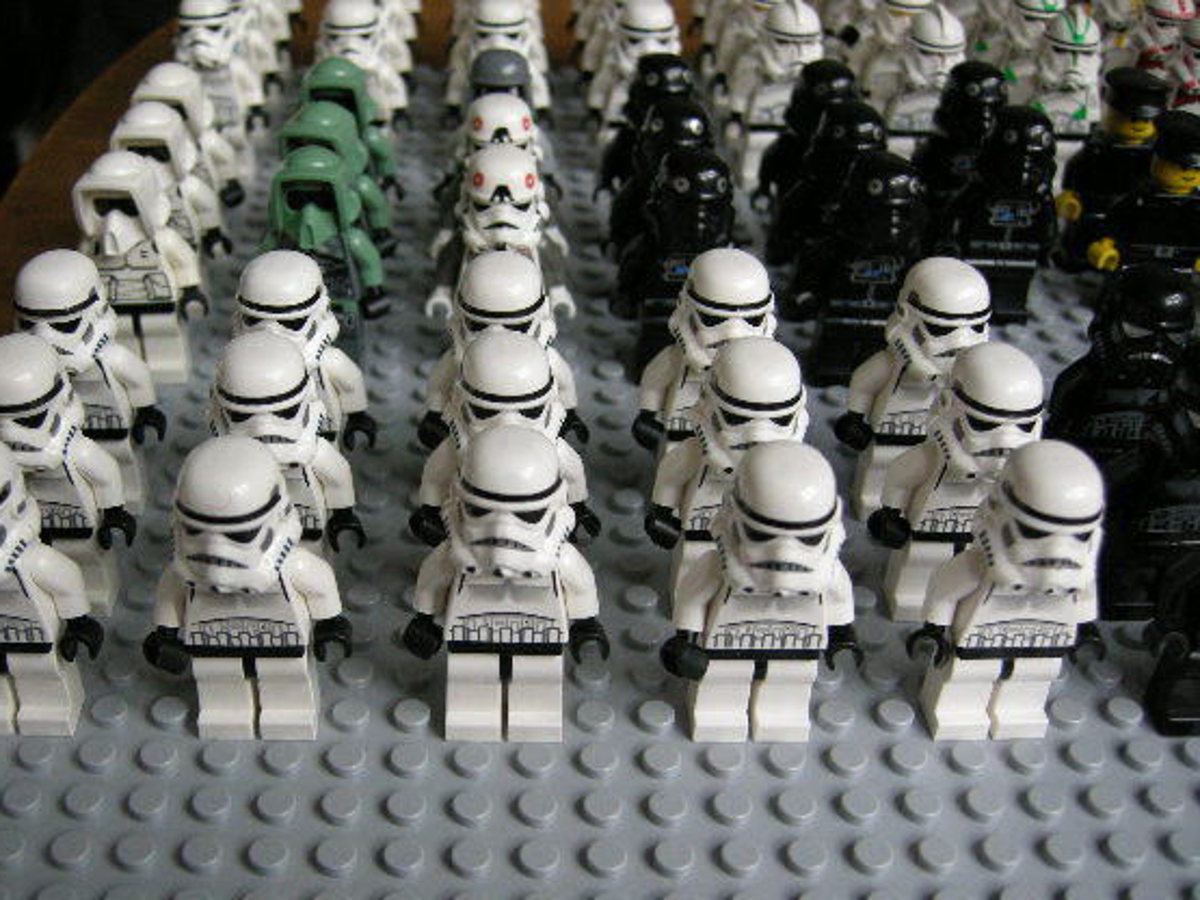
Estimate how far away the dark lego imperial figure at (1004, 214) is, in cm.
27.1
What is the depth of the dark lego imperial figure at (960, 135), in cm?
29.1
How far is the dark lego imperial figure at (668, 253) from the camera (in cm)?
24.7
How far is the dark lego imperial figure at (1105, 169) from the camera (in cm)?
29.2
